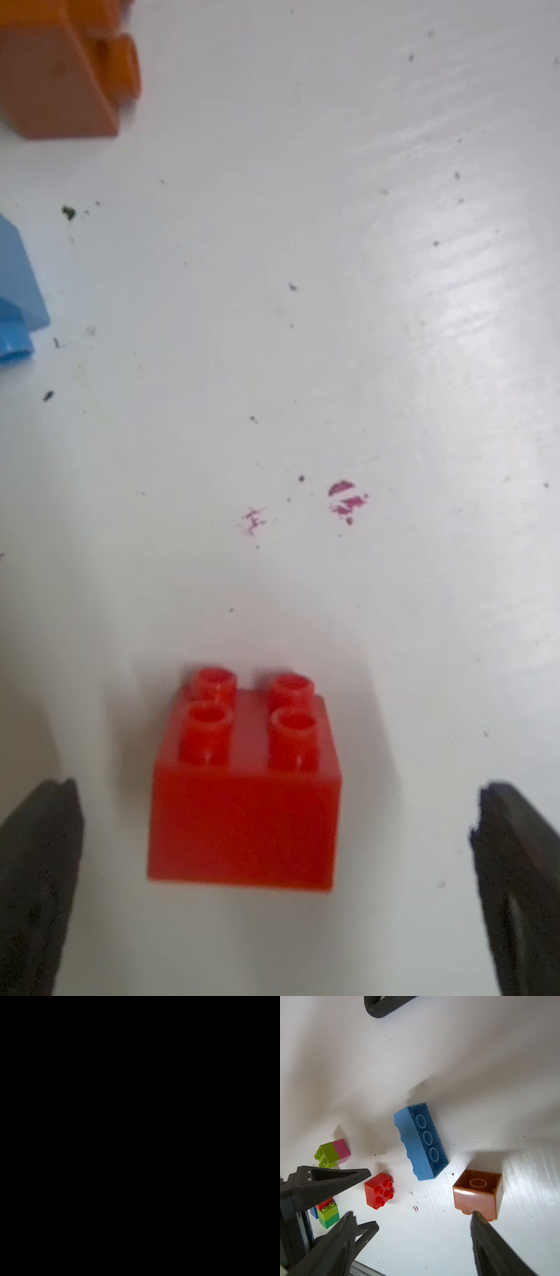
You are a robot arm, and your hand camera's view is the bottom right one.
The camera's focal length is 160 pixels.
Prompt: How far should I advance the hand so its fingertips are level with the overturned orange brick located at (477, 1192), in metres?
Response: 0.022m

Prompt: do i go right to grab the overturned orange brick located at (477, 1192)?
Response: Yes

